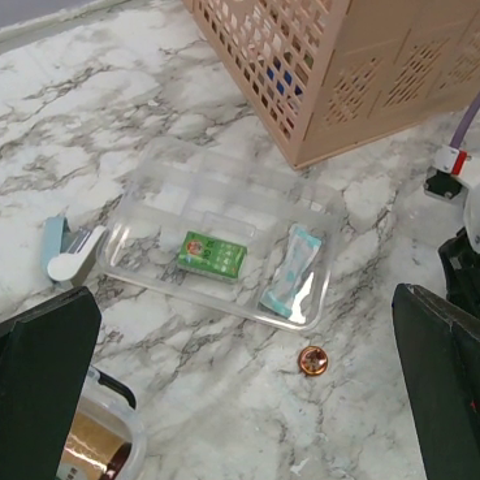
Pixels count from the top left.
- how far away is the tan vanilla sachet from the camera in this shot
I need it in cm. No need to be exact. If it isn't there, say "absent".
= absent
- Where in the image can you see a green box? If it isn't there, say "absent".
= (210, 255)
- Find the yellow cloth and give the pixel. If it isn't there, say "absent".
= absent
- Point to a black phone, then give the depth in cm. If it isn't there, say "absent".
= absent
